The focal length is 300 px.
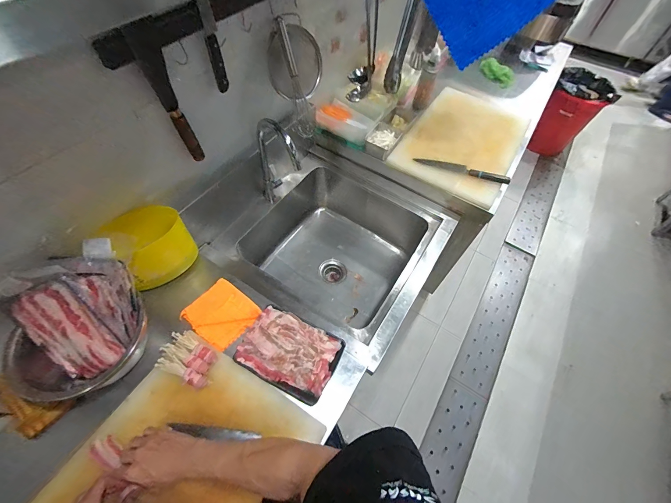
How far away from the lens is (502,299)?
1658 mm

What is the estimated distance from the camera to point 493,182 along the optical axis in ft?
3.338

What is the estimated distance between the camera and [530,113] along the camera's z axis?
4.317 feet

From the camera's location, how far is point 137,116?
664mm

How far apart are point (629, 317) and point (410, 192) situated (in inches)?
64.89

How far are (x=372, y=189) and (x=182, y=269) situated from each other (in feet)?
2.431

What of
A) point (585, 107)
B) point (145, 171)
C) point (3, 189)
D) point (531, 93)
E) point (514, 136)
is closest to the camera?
point (3, 189)

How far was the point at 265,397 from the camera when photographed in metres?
0.662

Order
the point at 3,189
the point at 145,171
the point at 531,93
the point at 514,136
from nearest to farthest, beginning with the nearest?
the point at 3,189 < the point at 145,171 < the point at 514,136 < the point at 531,93

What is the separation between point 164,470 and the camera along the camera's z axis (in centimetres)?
49.1

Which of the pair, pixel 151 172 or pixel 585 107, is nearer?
pixel 151 172

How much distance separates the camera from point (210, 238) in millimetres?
929

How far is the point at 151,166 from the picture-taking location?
77.2 centimetres

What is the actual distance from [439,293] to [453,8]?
4.183 feet

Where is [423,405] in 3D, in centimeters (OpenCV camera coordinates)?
(39.6, 69.4, 136.6)

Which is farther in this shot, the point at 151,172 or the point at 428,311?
the point at 428,311

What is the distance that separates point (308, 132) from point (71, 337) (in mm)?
772

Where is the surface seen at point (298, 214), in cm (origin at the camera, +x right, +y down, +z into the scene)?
(-15.1, -15.0, 124.9)

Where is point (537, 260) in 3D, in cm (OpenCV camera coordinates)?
(121.3, 5.5, 182.1)

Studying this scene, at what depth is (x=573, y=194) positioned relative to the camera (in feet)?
7.018

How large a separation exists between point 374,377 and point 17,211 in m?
1.343

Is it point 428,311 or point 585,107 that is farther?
point 585,107

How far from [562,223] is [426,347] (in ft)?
4.345
